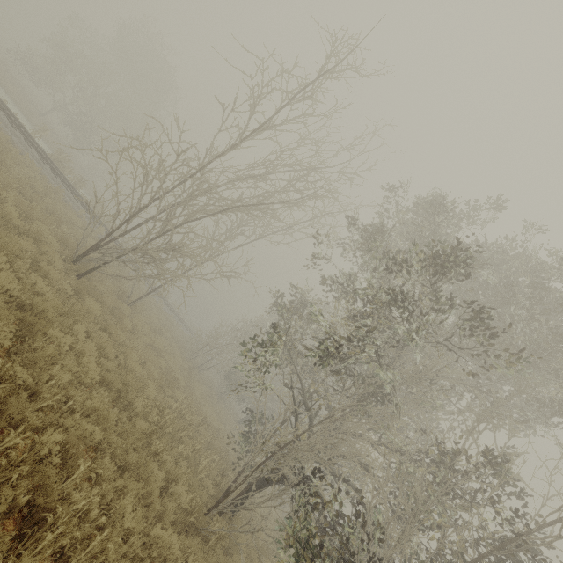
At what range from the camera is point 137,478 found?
218 inches

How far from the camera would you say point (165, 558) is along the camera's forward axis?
535 centimetres

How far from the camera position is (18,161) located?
13.2 meters

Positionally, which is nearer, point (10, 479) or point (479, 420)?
point (10, 479)

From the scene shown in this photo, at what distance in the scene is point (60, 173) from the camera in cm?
1873

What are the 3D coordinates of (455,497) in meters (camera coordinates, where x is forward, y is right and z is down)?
(7.32, 4.52, 5.61)

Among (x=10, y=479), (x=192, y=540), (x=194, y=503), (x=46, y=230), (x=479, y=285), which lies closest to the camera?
(x=10, y=479)

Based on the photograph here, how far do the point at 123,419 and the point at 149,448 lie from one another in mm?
1003

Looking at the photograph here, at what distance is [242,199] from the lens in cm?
1324

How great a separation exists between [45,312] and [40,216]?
242 inches

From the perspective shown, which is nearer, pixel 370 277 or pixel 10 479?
pixel 10 479

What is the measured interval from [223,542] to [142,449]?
3.16 m

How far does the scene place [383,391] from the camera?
353 inches

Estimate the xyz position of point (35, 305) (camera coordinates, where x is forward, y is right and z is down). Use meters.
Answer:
(6.28, -5.48, 0.54)

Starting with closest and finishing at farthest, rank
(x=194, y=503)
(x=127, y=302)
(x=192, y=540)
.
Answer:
1. (x=192, y=540)
2. (x=194, y=503)
3. (x=127, y=302)

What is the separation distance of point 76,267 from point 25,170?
6833 millimetres

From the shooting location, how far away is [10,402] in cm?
407

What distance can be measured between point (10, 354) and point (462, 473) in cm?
1117

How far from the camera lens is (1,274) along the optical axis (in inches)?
225

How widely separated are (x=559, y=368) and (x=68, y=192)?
84.6 feet

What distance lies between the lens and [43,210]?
1256 centimetres
